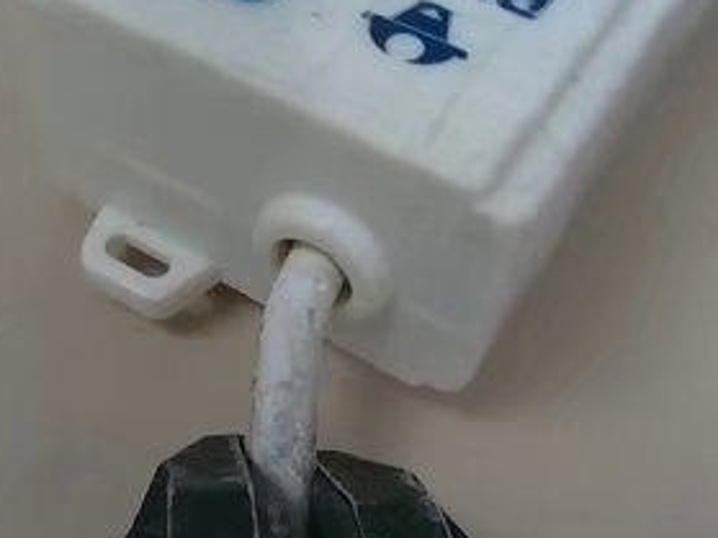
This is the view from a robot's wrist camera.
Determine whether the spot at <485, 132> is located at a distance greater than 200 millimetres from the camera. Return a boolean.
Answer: false
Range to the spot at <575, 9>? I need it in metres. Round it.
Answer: about 0.12 metres
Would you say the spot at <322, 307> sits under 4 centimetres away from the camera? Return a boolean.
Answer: false
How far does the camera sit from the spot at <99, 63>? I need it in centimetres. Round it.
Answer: about 11 centimetres
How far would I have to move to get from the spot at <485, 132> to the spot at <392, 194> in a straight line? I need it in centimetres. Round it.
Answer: about 1 centimetre
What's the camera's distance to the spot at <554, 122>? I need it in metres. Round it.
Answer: about 0.11 metres
